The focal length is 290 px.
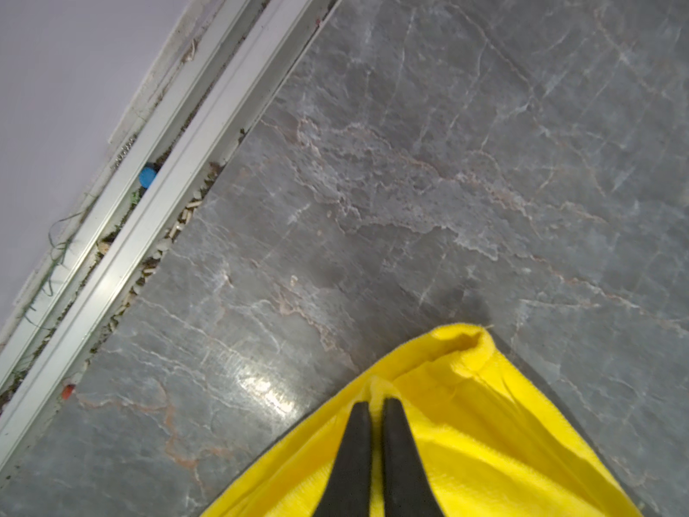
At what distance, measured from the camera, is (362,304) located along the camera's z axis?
0.127 meters

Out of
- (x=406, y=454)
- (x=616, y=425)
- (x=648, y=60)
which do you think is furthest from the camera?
(x=616, y=425)

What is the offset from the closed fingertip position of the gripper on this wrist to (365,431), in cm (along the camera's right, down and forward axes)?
(-0.2, -0.5, -1.6)

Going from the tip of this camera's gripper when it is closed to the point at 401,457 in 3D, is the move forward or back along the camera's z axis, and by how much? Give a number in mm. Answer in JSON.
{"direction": "back", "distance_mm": 26}

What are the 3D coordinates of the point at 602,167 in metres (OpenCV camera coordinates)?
(0.109, -0.036, 0.113)

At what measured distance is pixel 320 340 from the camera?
13.0cm

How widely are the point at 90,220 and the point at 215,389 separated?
0.405 feet

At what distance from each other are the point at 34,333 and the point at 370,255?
0.678 ft

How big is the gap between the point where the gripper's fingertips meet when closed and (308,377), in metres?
0.044

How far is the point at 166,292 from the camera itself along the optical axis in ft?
0.430

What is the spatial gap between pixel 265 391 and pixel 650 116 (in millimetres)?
199

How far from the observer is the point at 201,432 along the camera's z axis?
139 mm

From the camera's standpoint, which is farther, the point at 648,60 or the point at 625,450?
the point at 625,450

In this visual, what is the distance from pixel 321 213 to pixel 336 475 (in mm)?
85

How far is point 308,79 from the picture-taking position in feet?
0.380

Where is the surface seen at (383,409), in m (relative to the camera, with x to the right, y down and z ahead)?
(0.013, 0.045, 0.092)

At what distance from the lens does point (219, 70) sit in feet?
0.551

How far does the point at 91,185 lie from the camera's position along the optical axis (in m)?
0.174

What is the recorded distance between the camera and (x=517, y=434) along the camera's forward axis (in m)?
0.123

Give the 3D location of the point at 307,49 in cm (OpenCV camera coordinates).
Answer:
(-1.4, -7.7, 11.4)

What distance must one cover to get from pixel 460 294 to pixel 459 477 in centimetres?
7.2

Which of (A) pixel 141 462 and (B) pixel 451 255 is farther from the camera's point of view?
(A) pixel 141 462

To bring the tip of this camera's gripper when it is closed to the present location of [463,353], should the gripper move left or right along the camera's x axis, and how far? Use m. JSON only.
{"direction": "right", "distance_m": 0.041}

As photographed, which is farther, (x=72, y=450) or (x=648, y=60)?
(x=72, y=450)

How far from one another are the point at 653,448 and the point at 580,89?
16.1cm

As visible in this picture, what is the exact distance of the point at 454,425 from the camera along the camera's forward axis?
0.123 meters

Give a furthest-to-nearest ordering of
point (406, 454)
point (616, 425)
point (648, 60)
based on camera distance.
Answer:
point (616, 425), point (648, 60), point (406, 454)
